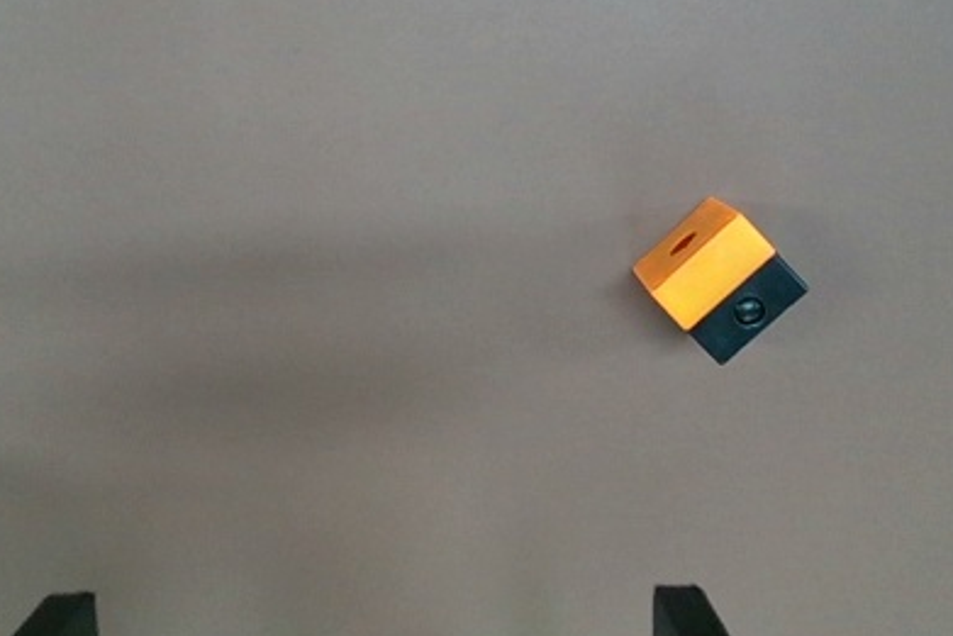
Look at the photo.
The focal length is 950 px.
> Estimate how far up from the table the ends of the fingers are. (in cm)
48.7 cm
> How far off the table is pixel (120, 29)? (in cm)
0.0 cm
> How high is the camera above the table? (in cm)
63.3 cm
